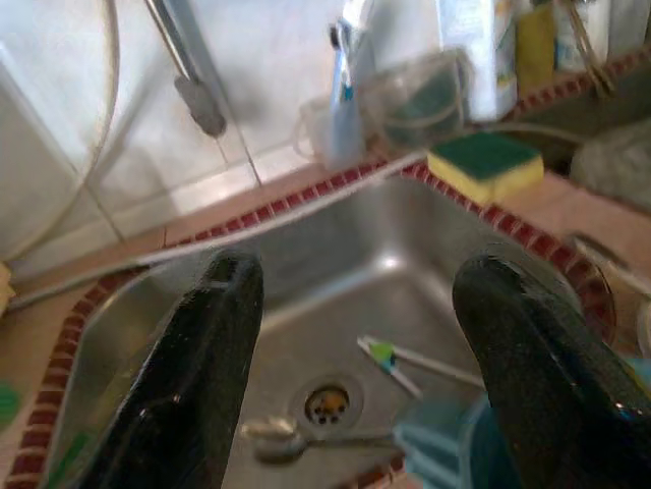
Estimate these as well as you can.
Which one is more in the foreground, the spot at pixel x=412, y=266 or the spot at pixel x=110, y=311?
The spot at pixel x=110, y=311.

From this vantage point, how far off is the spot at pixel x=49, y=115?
441 millimetres.

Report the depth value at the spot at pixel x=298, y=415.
452 millimetres.

